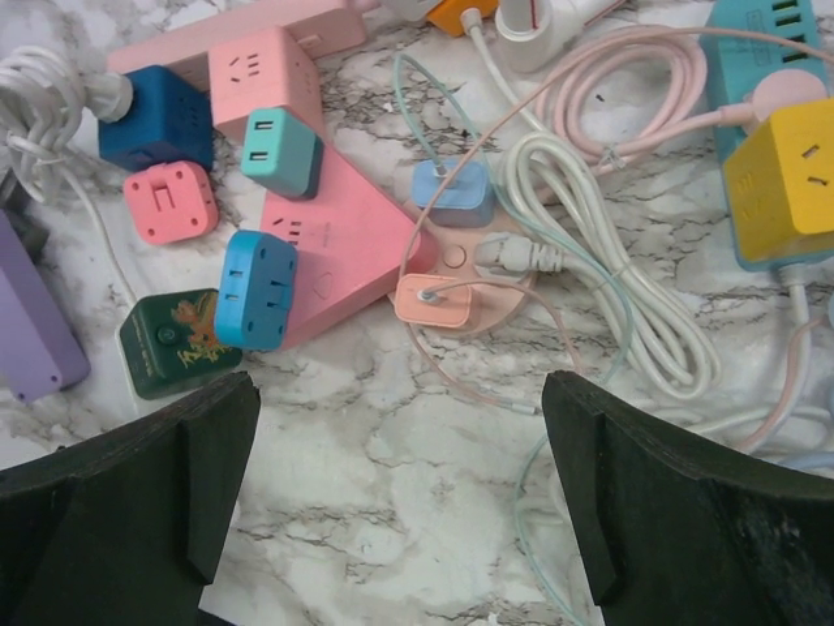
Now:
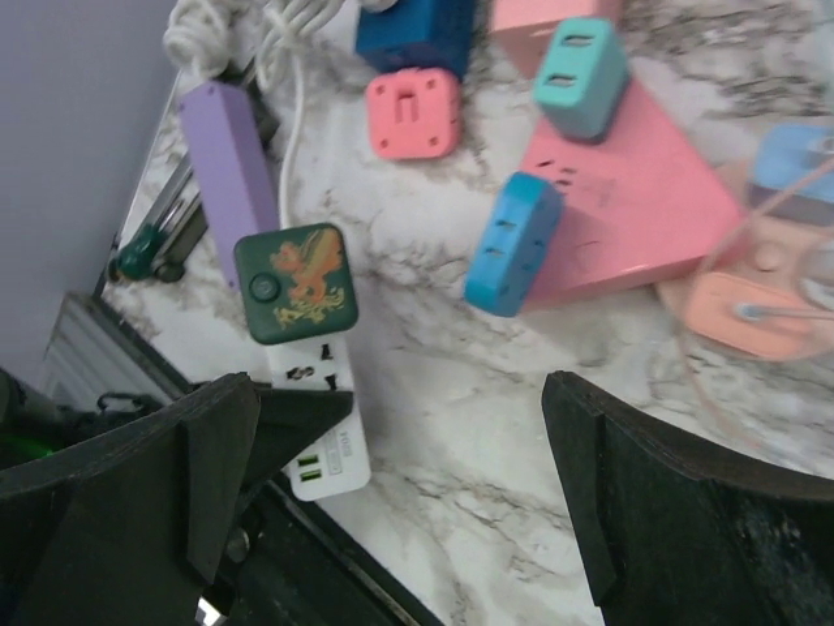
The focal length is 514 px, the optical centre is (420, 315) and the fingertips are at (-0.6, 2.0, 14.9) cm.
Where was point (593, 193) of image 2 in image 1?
[317, 237]
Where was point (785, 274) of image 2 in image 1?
[467, 266]
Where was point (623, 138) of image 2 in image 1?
[328, 191]
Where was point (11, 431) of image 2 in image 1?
out of view
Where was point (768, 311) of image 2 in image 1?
[432, 290]
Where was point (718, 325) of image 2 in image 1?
[419, 312]
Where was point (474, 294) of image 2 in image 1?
[224, 335]
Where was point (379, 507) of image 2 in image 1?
[221, 569]
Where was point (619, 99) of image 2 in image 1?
[319, 163]
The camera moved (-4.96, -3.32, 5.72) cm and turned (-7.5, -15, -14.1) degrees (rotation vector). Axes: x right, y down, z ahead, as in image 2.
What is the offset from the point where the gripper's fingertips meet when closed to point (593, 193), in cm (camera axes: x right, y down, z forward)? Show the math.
In image 1: (317, 237)
Lens distortion: small
With the camera's turn undone = (317, 237) rotated by (7.5, 15, 14.1) degrees = (482, 161)
Disparity in x = 482 - 593 = -111 px
Pixels from centre = 482 - 420 = 62 px
Depth = (focal length * move right - pixels from centre * move ahead) / disparity = (514 * (-4.96) - 62 * 5.72) / (-111) = (-2549.44 - 354.64) / (-111) = -2904.08 / (-111) = 26.2 cm
Right of the camera = (x - centre x) * depth / focal length = (593 - 420) * 26.2 / 514 = 8.8 cm
Down from the camera = (y - centre y) * depth / focal length = (193 - 315) * 26.2 / 514 = -6.2 cm
From the fingertips = (right, down, depth) - fingertips = (8.8, -6.2, 26.2) - (-0.6, 2.0, 14.9) = (9.4, -8.2, 11.3) cm
Would the fingertips close on that exact spot? no
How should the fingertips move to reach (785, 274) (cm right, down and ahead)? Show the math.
In image 1: (467, 266)
Lens distortion: small
With the camera's turn undone = (467, 266) rotated by (7.5, 15, 14.1) degrees = (631, 223)
Disparity in x = 631 - 785 = -154 px
Pixels from centre = 631 - 420 = 211 px
Depth = (focal length * move right - pixels from centre * move ahead) / disparity = (514 * (-4.96) - 211 * 5.72) / (-154) = (-2549.44 - 1206.92) / (-154) = -3756.36 / (-154) = 24.4 cm
Right of the camera: about 17.6 cm
Down from the camera: about -2.0 cm
From the fingertips = (right, down, depth) - fingertips = (17.6, -2.0, 24.4) - (-0.6, 2.0, 14.9) = (18.2, -4.0, 9.5) cm
Would the fingertips close on that exact spot? no
